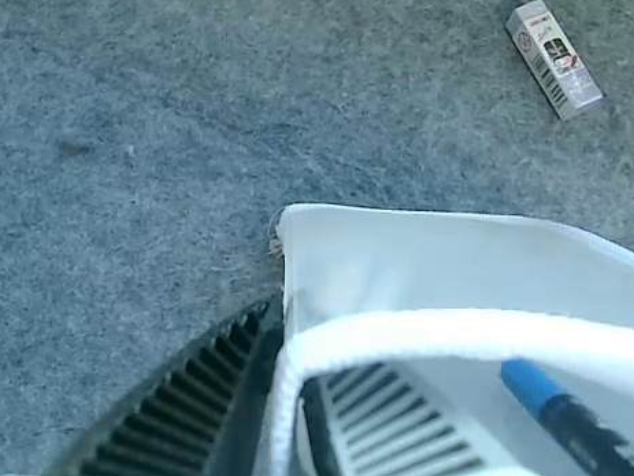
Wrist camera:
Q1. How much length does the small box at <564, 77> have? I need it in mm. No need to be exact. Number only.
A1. 59

